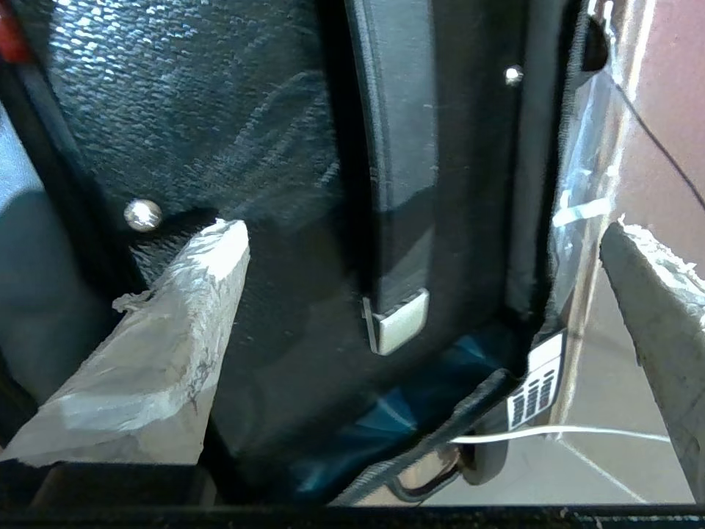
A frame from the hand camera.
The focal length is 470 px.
* **far object pixel (576, 455) vs pixel (685, 145):** Pixel (576, 455)
* **direct distance pixel (637, 188)–pixel (609, 165):** 3.4 centimetres
* **depth reading for pixel (623, 98):** 41.0 centimetres
* **depth gap pixel (617, 468) vs pixel (644, 103):** 21.1 centimetres
